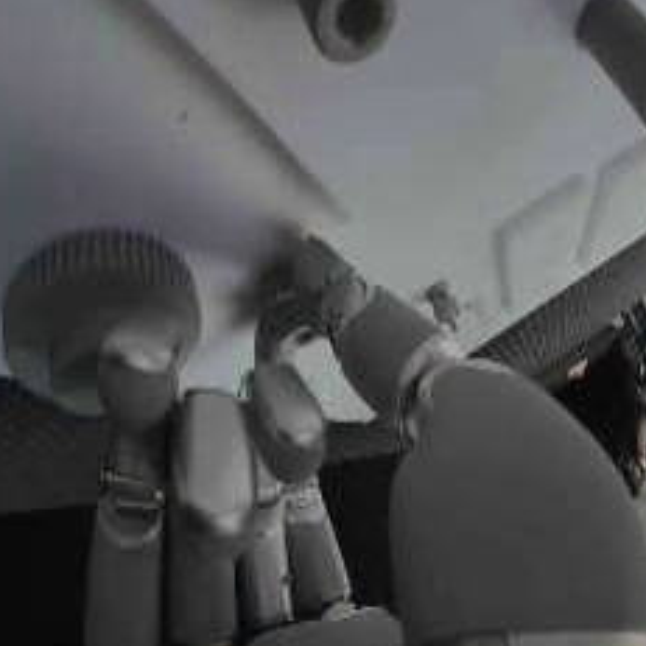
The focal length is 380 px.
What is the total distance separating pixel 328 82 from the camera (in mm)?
71

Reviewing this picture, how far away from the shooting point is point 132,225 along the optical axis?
0.092 metres

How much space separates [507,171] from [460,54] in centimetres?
6.5

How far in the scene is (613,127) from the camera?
0.408 ft

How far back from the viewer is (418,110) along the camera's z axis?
0.286ft

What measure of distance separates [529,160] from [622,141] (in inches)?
2.45

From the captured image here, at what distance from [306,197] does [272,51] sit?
5.1 cm

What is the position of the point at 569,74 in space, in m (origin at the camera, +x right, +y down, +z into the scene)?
(0.070, -0.062, 0.089)

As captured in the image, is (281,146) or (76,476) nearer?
(281,146)

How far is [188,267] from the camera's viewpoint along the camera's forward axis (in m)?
0.113

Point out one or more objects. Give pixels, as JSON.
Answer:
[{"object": "round knurled knob", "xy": [99, 306]}]

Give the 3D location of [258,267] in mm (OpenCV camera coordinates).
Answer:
(-22, -15, 128)

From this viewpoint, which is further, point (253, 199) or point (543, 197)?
point (543, 197)

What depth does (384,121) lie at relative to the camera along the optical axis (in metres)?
0.086

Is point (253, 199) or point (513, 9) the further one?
point (253, 199)

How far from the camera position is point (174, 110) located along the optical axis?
7.5cm

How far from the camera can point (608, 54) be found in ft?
0.213

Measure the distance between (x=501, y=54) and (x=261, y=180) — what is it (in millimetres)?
66
